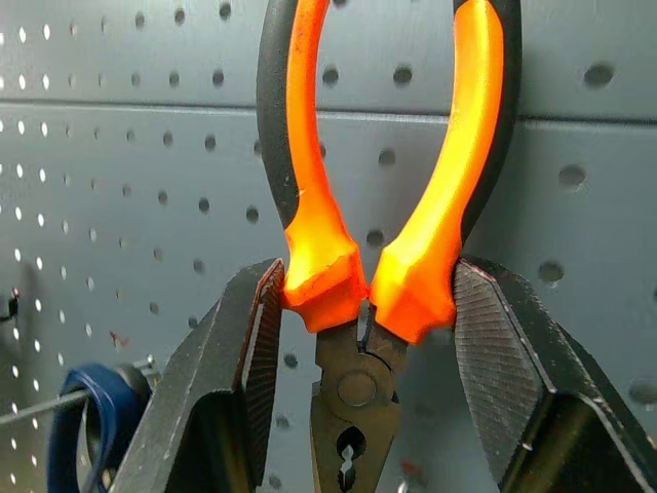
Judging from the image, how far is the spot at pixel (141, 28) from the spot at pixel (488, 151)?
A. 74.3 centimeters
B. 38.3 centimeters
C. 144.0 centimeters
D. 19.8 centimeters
D. 19.8 centimeters
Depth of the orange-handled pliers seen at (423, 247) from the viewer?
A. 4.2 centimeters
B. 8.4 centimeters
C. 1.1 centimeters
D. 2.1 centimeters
B. 8.4 centimeters
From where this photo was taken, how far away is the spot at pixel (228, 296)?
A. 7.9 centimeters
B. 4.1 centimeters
A. 7.9 centimeters
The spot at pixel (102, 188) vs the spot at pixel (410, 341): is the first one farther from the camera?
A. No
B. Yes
B. Yes
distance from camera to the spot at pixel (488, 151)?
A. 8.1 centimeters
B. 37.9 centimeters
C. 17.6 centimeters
A. 8.1 centimeters
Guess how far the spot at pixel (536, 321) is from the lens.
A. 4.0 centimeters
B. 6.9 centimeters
B. 6.9 centimeters
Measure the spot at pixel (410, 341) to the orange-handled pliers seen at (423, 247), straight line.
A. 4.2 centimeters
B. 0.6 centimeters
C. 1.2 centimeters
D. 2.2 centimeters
D. 2.2 centimeters
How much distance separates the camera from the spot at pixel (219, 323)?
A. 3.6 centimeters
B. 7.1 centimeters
B. 7.1 centimeters
